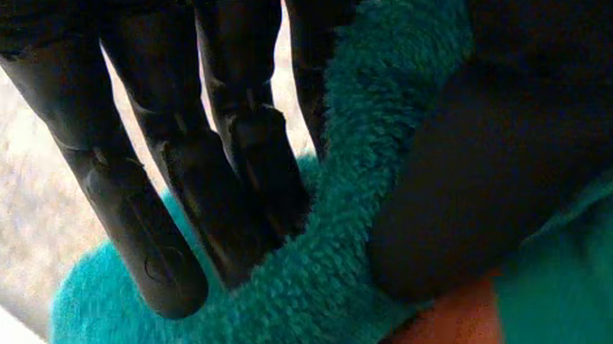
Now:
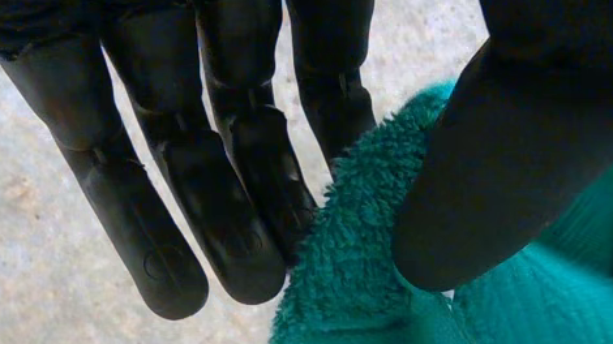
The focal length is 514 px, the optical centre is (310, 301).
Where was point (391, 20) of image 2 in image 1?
out of view
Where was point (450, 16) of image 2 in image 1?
out of view
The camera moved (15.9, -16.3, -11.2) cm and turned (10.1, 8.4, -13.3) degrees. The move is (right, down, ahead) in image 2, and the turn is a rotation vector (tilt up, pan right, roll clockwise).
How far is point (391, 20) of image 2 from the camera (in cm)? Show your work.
Same point in image 1: out of view, so can't triangulate
Estimated depth ~ 71.3 cm
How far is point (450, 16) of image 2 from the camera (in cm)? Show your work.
Same point in image 1: out of view, so can't triangulate
Estimated depth ~ 74.0 cm
